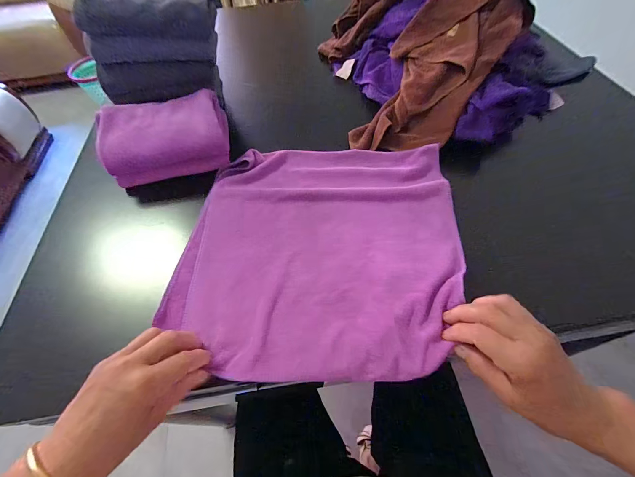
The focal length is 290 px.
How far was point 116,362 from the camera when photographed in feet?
0.764

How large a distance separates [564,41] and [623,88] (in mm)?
166

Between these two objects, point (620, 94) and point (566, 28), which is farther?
point (566, 28)

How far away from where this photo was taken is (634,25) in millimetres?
504

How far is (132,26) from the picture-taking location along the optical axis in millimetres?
415

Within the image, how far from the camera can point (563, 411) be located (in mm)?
239

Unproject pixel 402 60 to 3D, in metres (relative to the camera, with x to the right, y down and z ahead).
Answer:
(0.154, -0.320, 0.515)

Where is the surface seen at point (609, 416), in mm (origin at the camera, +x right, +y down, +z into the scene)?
(241, 147, 235)

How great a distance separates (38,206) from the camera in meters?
1.569

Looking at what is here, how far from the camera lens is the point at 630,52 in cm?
51.7

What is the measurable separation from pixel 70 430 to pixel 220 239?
225 mm

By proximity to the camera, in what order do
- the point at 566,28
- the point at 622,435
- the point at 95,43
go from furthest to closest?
the point at 566,28
the point at 95,43
the point at 622,435

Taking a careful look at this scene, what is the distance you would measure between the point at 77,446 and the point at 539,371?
0.357 m

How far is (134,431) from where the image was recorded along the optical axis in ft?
0.736

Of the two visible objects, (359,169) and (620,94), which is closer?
(359,169)

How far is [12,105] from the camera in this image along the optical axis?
4.857 ft

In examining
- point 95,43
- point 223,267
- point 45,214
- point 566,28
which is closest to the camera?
point 223,267

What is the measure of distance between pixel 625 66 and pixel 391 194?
1.786ft

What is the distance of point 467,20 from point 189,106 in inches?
18.59

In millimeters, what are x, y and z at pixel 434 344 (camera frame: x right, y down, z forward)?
(120, 108, 292)

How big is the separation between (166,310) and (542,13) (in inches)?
37.65

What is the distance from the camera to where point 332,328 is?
0.310m

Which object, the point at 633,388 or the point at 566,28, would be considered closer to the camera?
the point at 566,28
